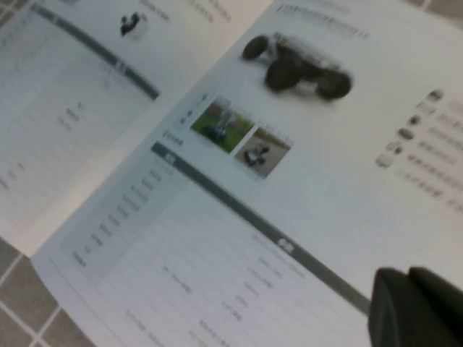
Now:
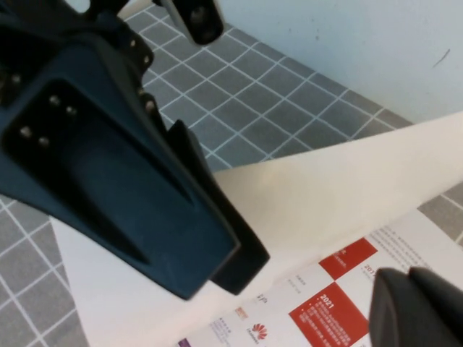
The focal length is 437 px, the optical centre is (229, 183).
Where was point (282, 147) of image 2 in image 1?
out of view
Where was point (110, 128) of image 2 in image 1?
moved
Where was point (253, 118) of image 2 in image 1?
out of view
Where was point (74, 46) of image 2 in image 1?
moved
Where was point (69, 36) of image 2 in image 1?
moved
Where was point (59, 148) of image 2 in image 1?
moved
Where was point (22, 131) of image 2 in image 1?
moved
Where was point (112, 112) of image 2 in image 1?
moved
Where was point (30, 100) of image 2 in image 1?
moved
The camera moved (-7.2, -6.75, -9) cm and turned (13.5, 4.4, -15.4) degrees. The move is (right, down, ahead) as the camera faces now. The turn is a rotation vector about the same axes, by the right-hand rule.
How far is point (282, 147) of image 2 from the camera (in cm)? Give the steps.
Match in image 1: out of view, so can't triangulate
Estimated depth ≈ 44.1 cm
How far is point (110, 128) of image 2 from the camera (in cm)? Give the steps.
Match in image 1: it moved, so can't triangulate
Estimated depth ≈ 10.6 cm
